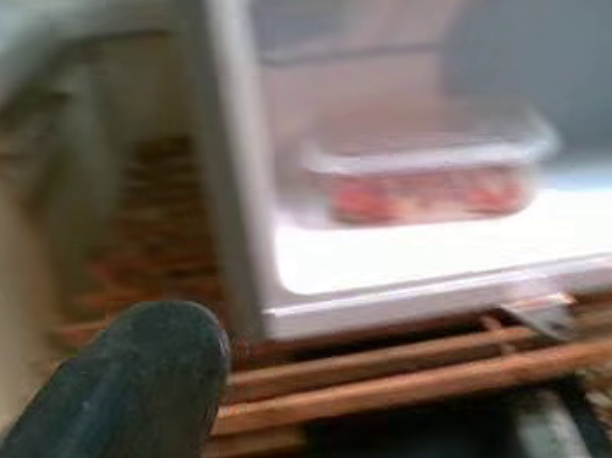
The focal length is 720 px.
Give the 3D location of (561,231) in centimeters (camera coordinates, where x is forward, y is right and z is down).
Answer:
(51.6, 19.0, 0.2)

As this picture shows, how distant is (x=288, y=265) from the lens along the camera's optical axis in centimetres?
50.2

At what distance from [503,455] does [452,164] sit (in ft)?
0.791

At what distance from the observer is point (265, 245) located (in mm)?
462

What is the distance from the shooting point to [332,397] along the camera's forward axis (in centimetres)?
44.6

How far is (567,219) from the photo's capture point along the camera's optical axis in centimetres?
53.0

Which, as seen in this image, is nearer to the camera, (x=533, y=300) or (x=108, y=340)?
(x=108, y=340)

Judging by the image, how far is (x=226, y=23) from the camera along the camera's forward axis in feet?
1.321

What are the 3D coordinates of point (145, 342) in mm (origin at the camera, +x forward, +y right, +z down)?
(83, -18, 13)

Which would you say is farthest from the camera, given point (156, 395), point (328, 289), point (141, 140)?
point (141, 140)

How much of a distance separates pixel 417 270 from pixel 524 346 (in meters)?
0.090

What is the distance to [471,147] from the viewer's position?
0.519 meters

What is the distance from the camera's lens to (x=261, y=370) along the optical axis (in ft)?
1.523

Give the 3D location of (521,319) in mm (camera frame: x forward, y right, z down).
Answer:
(483, 149, 63)

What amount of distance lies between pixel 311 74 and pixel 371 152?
0.360 ft

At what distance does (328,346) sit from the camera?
494 mm

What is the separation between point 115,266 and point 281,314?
0.645ft

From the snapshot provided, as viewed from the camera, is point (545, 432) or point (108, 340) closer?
point (108, 340)

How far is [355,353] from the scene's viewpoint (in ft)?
1.632

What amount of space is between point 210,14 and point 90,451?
0.359m

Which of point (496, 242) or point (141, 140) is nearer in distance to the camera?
point (496, 242)

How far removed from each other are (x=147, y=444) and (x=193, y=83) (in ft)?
1.158

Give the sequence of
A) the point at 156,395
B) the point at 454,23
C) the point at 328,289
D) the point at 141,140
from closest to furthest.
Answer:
the point at 156,395, the point at 328,289, the point at 454,23, the point at 141,140
